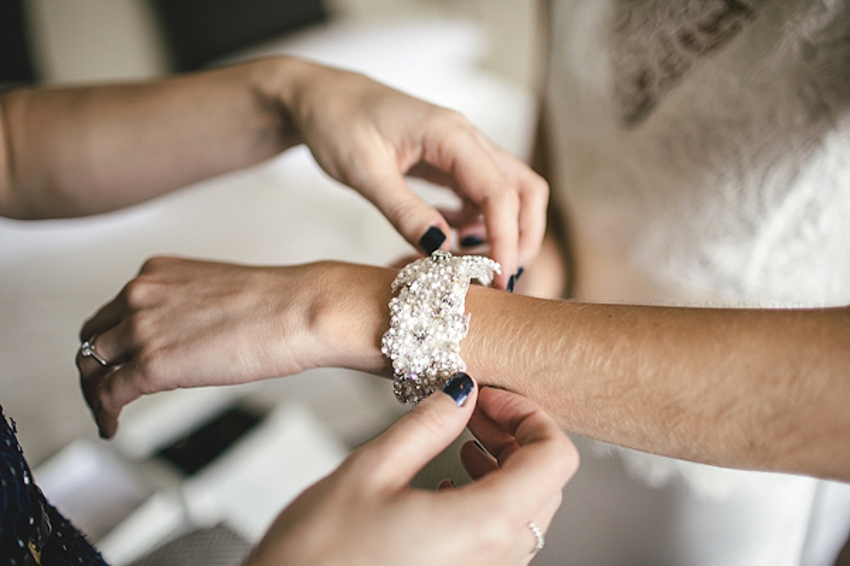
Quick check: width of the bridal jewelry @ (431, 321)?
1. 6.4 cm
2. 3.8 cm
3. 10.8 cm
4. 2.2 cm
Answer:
2
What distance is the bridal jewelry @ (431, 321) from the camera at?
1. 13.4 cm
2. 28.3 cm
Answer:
2
